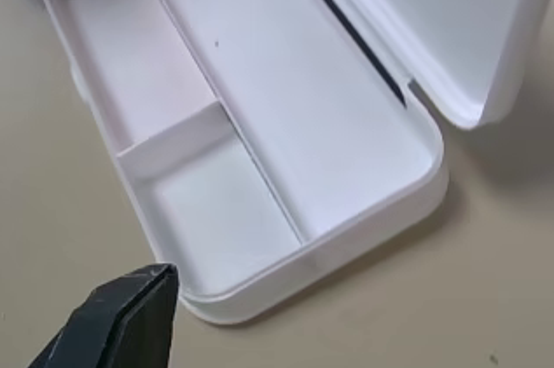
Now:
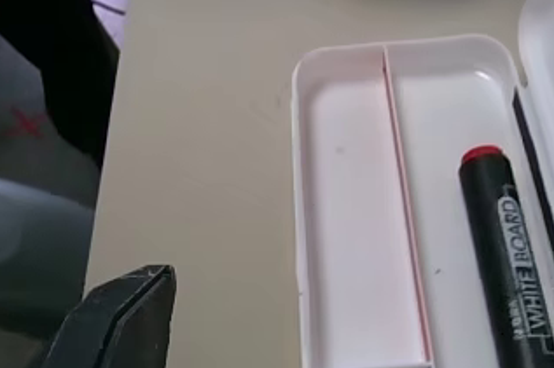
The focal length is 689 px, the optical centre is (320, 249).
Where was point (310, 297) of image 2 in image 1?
[99, 106]
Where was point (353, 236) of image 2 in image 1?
[123, 45]
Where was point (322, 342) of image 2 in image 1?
[123, 136]
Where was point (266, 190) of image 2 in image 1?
[30, 46]
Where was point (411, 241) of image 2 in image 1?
[177, 26]
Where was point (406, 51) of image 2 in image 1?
out of view
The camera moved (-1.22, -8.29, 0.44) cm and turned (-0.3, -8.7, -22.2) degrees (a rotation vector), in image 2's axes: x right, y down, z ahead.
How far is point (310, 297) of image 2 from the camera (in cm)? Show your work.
Match in image 1: (99, 106)
Lens distortion: small
Corrected for the turn = (99, 106) rotated by (0.3, 8.7, 22.2) degrees = (275, 55)
Shift in y = 55 - 297 = -242 px
Pixels from centre = 55 - 249 = -194 px
Depth = (focal length · move down - pixels from centre · move ahead) / shift = (689 · (-8.29) - (-194) · 0.44) / (-242) = (-5711.81 - (-85.36)) / (-242) = -5626.45 / (-242) = 23.2 cm
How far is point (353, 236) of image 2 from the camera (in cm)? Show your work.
Match in image 1: (123, 45)
Lens distortion: small
Corrected for the turn = (123, 45) rotated by (0.3, 8.7, 22.2) degrees = (319, 7)
Shift in y = 7 - 236 = -229 px
Pixels from centre = 7 - 249 = -242 px
Depth = (focal length · move down - pixels from centre · move ahead) / shift = (689 · (-8.29) - (-242) · 0.44) / (-229) = (-5711.81 - (-106.48)) / (-229) = -5605.33 / (-229) = 24.5 cm
